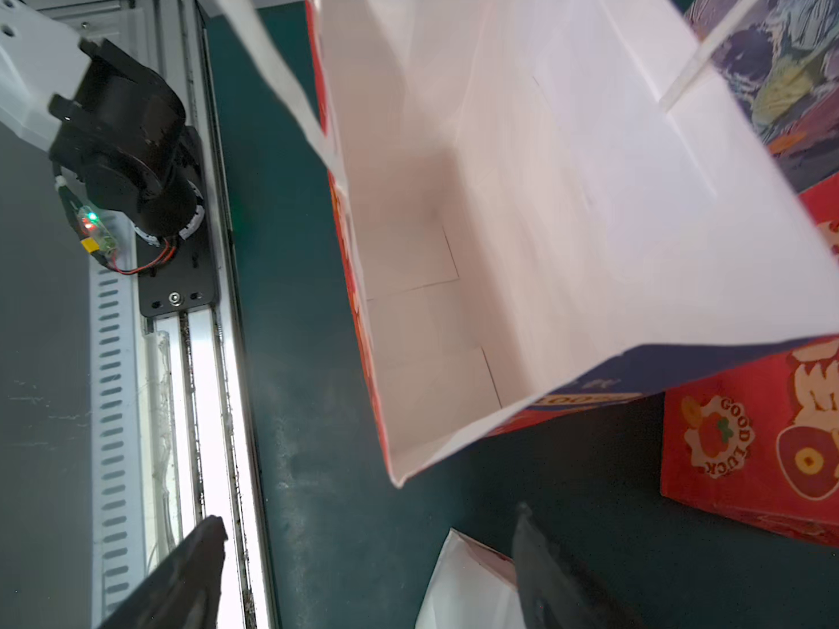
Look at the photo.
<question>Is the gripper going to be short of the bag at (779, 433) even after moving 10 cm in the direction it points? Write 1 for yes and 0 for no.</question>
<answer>1</answer>
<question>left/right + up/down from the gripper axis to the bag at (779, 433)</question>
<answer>Right: 27.0 cm, down: 8.8 cm</answer>
